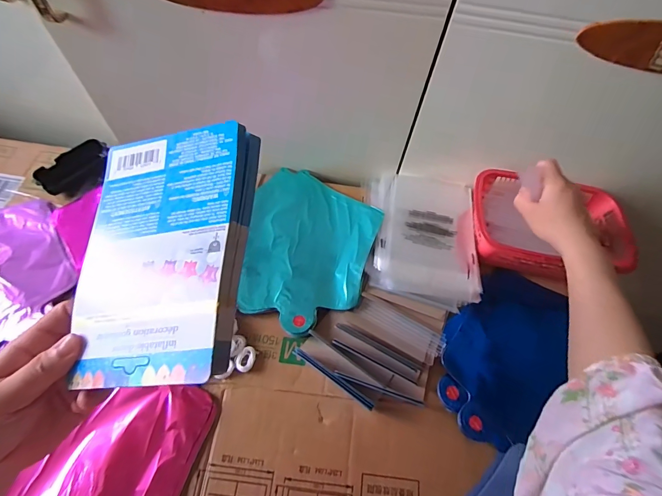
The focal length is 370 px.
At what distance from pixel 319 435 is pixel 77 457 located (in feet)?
0.882

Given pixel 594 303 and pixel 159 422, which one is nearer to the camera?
pixel 594 303

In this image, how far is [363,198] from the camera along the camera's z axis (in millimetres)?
603

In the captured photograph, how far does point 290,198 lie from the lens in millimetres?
588

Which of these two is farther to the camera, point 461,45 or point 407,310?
point 461,45

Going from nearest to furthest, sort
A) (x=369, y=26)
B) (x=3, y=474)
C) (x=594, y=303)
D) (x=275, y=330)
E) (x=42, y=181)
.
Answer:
(x=3, y=474) → (x=594, y=303) → (x=275, y=330) → (x=42, y=181) → (x=369, y=26)

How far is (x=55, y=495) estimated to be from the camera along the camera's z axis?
39.2cm

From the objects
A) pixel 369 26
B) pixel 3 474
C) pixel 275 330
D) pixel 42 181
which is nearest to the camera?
pixel 3 474

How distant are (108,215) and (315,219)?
0.328m

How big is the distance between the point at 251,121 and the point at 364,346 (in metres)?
0.399

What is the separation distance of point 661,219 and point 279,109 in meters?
0.672

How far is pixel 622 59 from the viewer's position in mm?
391

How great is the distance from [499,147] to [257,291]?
0.495 meters

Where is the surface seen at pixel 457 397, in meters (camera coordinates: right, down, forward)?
(0.157, 0.184, 0.456)

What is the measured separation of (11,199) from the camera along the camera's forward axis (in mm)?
579

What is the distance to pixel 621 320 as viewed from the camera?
1.143 ft

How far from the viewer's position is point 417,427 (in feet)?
1.472

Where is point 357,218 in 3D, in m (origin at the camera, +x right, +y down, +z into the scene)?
(0.041, -0.045, 0.565)

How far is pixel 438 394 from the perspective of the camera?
461mm

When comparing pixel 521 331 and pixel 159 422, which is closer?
pixel 159 422

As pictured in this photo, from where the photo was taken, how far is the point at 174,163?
0.913ft

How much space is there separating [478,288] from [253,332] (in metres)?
0.312

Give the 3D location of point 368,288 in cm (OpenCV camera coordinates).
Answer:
(5.1, 5.7, 50.9)
